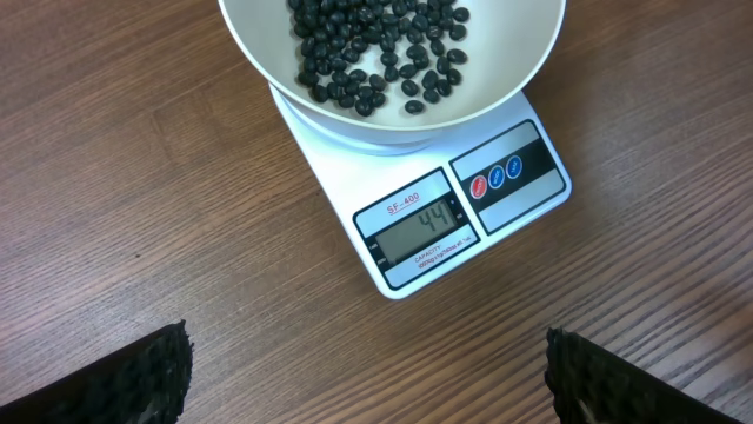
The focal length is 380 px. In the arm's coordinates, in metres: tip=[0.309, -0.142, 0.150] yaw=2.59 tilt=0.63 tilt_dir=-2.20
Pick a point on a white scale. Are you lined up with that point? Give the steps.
White scale: pixel (425, 230)
Where the gripper would land if it went straight down: (362, 304)
Gap right in the image ≈ 0.040 m
Gap up in the image ≈ 0.048 m
Image right, in the arm's axes = (cos(yaw), sin(yaw)) = (cos(2.59), sin(2.59)) = (-0.852, 0.524)
Image up, in the arm's axes = (-sin(yaw), cos(yaw)) = (-0.524, -0.852)
Move = gap right * image right + gap up * image up = 0.040 * (-0.852, 0.524) + 0.048 * (-0.524, -0.852) = (-0.059, -0.020) m
New position = tip + move = (0.309, -0.142) + (-0.059, -0.020) = (0.250, -0.162) m
Distance to move = sqrt((-0.059)^2 + (-0.020)^2) = 0.062 m
Lined up (within 0.02 m)? 0.062 >= 0.02, so no
